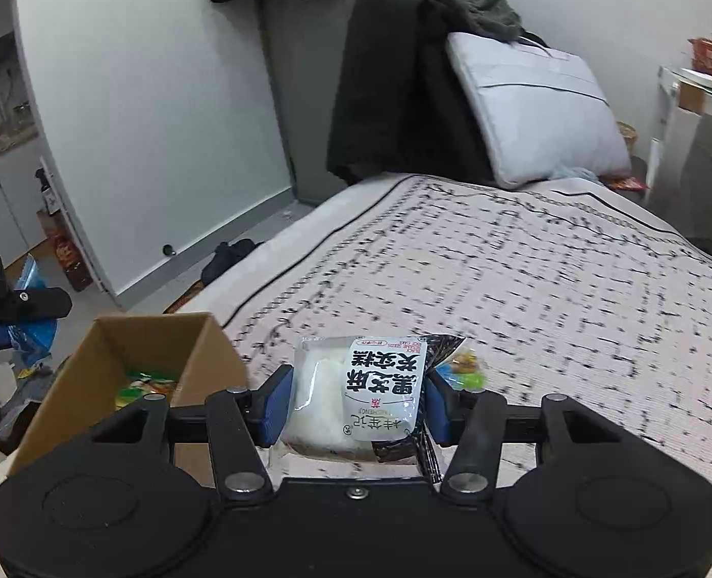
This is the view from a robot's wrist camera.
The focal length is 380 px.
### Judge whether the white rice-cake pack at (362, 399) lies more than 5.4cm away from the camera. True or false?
True.

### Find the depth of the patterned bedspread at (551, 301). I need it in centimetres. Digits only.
35.7

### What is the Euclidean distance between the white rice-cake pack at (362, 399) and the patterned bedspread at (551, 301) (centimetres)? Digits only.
31.3

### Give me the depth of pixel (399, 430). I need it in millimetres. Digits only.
112

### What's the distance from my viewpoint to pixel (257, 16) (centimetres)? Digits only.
119.2

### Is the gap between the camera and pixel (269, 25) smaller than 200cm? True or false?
True.

